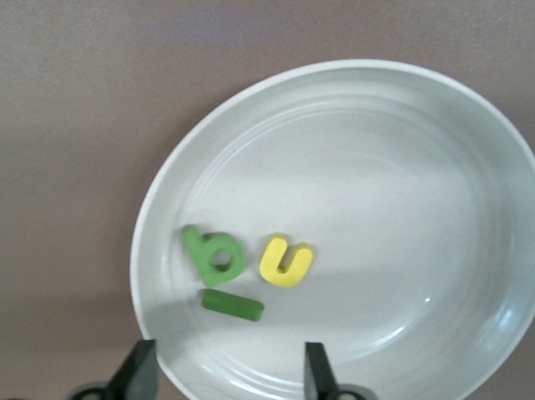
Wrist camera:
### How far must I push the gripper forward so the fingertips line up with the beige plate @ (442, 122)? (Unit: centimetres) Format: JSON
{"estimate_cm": 2.5}

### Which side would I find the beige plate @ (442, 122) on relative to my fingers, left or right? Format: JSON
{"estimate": "right"}

